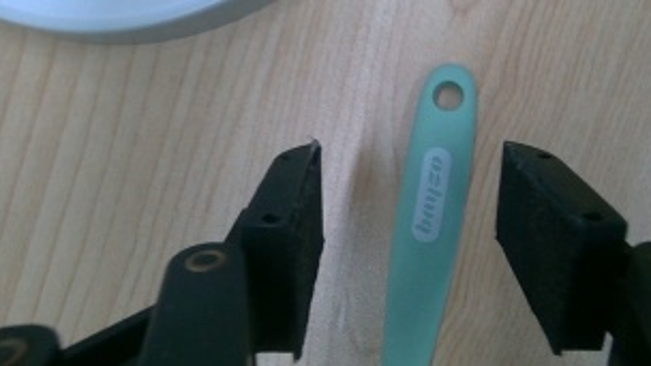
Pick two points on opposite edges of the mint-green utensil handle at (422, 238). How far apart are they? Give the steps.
Real size ≈ 1.8 cm
Edges: (392, 233), (457, 244)
Size in the image = √((457 − 392)² + (244 − 233)²) = 66 px
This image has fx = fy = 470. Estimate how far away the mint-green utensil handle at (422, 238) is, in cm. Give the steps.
Depth = focal length × real size / size in the image = 470 × 1.8 / 66 = 12.8 cm
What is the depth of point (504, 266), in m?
0.126
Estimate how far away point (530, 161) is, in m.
0.090
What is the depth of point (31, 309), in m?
0.148
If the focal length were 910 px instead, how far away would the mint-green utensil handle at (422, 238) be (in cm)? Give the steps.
Depth = focal length × real size / size in the image = 910 × 1.8 / 66 = 24.8 cm
